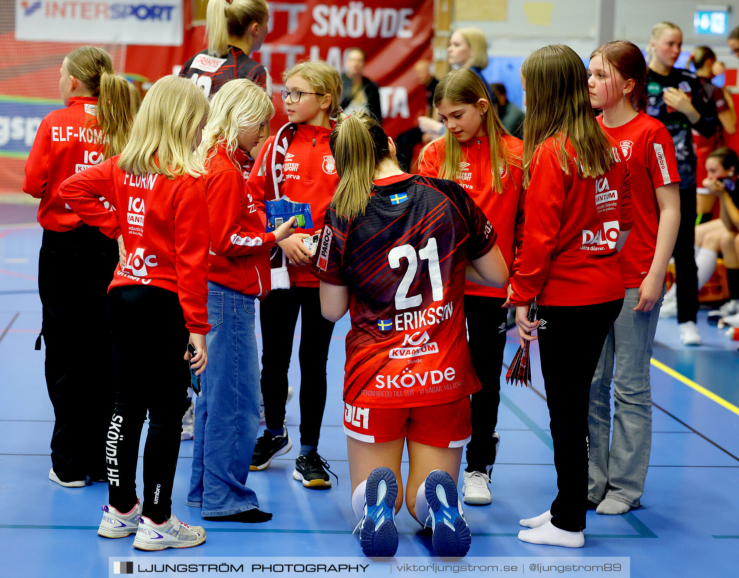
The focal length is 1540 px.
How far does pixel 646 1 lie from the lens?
2184cm

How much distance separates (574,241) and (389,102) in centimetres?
1707

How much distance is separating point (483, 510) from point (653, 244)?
1.32 meters

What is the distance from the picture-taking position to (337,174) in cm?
612

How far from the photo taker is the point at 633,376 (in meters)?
6.41

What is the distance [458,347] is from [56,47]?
60.7 ft

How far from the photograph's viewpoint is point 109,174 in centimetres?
550

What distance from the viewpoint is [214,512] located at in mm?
6031

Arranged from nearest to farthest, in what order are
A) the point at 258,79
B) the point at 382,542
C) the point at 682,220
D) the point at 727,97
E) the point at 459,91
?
the point at 382,542 → the point at 459,91 → the point at 258,79 → the point at 682,220 → the point at 727,97

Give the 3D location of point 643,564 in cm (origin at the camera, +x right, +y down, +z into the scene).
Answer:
(100, 100, 560)

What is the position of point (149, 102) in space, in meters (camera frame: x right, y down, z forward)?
(-0.76, -0.64, 5.30)

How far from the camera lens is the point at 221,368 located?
19.3 ft

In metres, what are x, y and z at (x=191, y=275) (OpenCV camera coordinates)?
(-0.60, -0.04, 5.14)

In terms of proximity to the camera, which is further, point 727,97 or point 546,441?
point 727,97

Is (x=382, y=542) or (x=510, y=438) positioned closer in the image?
(x=382, y=542)

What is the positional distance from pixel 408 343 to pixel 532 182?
722 mm

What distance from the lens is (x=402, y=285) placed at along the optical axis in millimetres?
5359

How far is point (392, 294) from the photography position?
212 inches

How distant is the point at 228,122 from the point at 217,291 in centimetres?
65

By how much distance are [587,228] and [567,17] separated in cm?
1720

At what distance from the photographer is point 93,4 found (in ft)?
74.3

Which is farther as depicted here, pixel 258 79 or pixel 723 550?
pixel 258 79

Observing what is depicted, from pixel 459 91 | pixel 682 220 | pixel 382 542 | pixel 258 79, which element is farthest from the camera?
pixel 682 220
